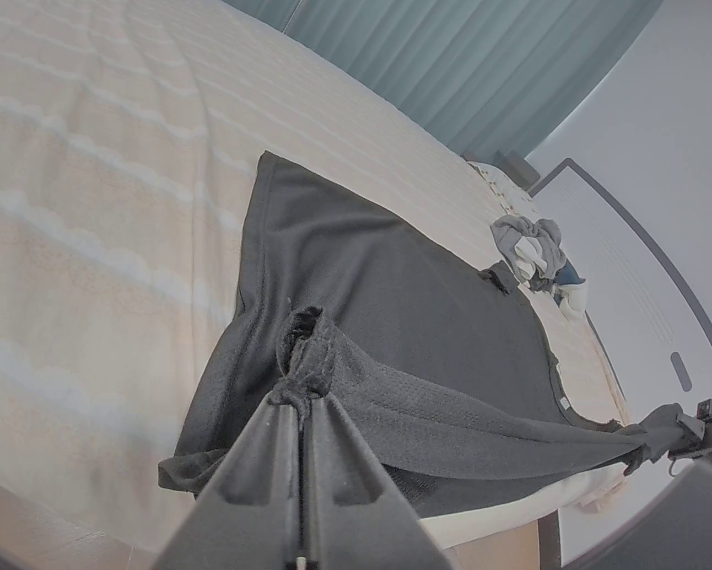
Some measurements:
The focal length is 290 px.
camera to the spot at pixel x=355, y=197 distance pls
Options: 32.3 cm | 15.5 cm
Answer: 32.3 cm
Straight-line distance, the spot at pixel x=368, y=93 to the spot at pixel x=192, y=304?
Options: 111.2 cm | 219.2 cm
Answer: 111.2 cm
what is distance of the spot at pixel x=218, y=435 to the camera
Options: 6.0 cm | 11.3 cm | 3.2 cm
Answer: 11.3 cm
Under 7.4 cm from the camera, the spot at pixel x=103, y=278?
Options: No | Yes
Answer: No
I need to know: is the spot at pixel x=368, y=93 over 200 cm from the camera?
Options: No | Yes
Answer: No
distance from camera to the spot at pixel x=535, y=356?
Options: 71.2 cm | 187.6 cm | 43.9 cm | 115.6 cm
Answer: 43.9 cm
